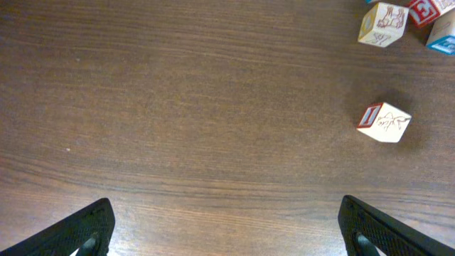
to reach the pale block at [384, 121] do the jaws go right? Yes
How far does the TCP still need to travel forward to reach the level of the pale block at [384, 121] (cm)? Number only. 13.7
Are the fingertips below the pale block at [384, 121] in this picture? Yes
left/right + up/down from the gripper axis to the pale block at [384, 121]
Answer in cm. right 15.6, down 2.1
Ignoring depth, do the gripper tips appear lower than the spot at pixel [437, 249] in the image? No
